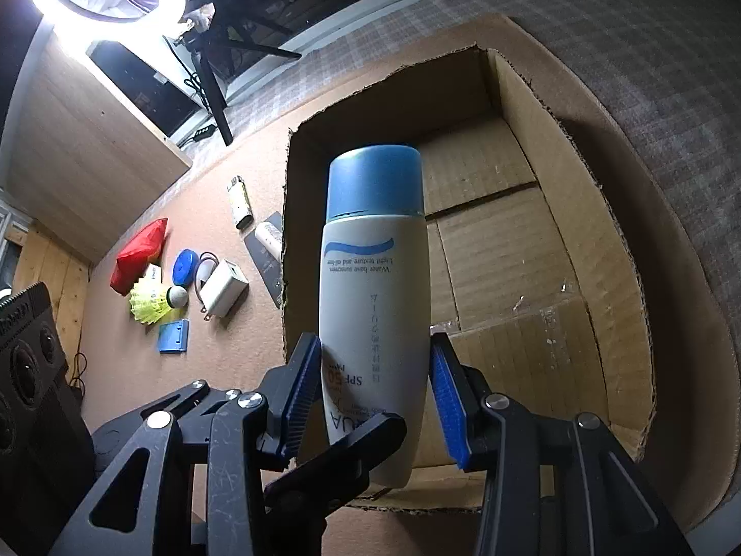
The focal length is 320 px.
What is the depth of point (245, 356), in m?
0.261
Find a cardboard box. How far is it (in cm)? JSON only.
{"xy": [537, 296], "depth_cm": 16.6}
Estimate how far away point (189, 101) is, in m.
0.509
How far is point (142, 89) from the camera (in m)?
0.432
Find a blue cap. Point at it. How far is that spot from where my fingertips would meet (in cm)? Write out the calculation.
Where the fingertips would meet: at (374, 346), depth: about 12.9 cm
Blue cap: at (375, 178), depth: about 11.4 cm
Forward = object depth - fingertip depth = 11.4 - 12.9 = -1.5 cm
Right of the fingertips: about 0.0 cm
Down from the fingertips: about -6.6 cm
Total distance = sqrt(forward^2 + right^2 + down^2) = sqrt((-1.5)^2 + 0.0^2 + (-6.6)^2) = 6.8 cm
